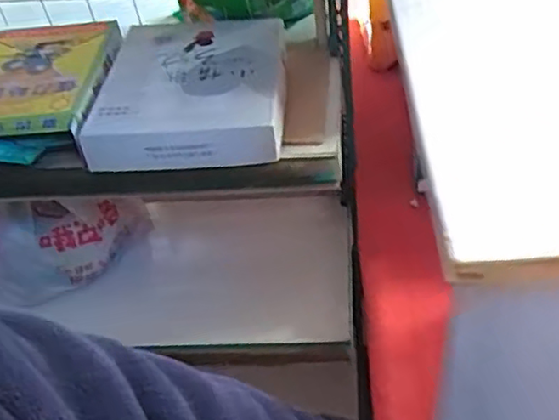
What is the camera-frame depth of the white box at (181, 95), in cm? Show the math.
Edges: (79, 130), (283, 130)
Actual size parallel to the image plane ≈ 27.5 cm
Size in the image = 283 − 79 = 204 px
Focal length ≈ 660 px
Depth = focal length × actual size ÷ size in the image = 660 × 27.5 ÷ 204 = 89.0 cm
